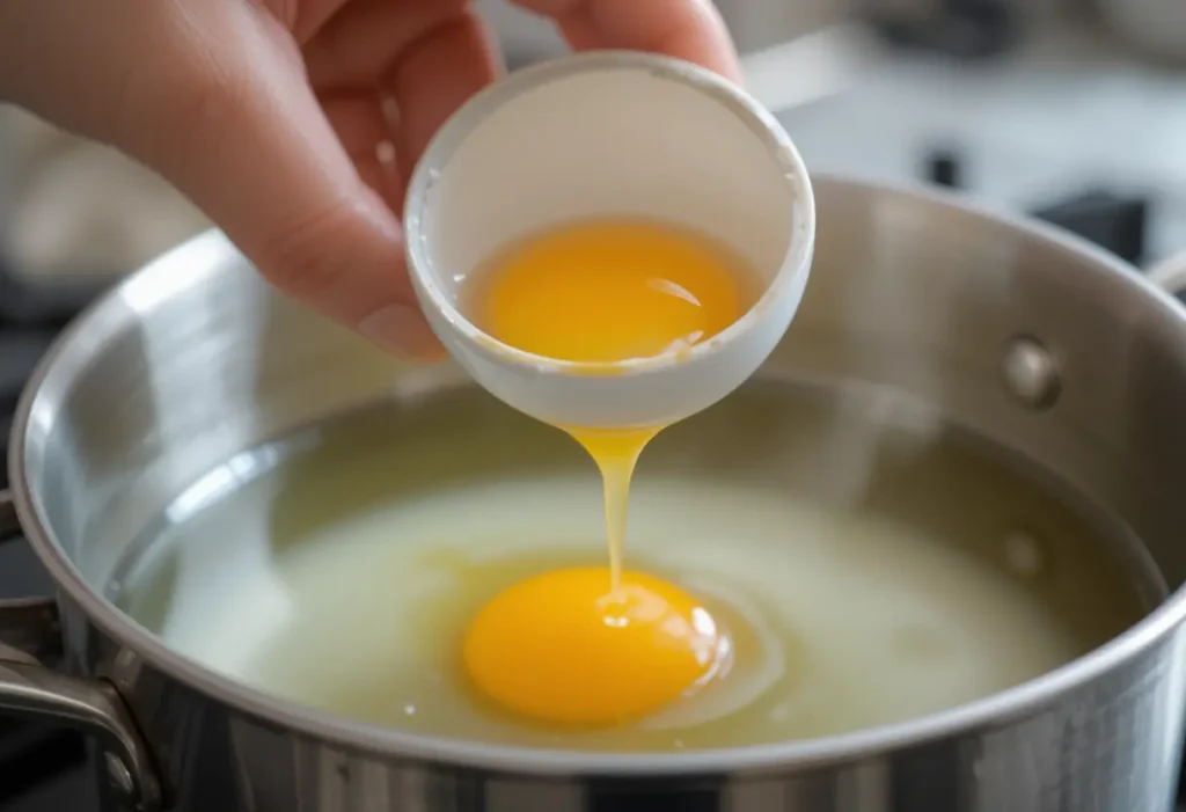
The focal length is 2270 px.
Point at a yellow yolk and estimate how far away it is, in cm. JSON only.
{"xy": [609, 292], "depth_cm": 30.6}
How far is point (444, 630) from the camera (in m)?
0.339
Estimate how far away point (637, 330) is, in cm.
30.0
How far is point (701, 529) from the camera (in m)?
0.366
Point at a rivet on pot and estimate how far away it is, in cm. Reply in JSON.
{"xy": [1031, 372], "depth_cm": 36.8}
